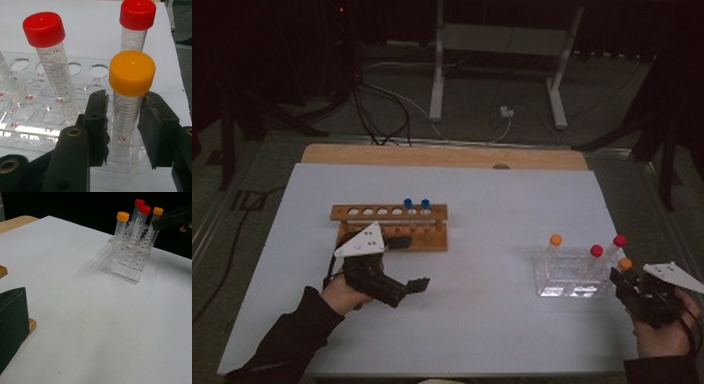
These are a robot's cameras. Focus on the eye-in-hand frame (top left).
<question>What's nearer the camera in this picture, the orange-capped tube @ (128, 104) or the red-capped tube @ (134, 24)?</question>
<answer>That would be the orange-capped tube.</answer>
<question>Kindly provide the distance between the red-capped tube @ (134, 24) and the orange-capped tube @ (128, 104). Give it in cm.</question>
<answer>5.2 cm</answer>
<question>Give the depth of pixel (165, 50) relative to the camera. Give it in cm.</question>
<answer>Looks like 27.2 cm.</answer>
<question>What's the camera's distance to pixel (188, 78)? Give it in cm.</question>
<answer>Roughly 104.6 cm from the viewpoint.</answer>
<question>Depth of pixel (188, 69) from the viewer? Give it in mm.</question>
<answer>That's 1097 mm.</answer>
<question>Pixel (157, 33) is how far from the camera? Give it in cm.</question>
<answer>Depth: 30.1 cm.</answer>
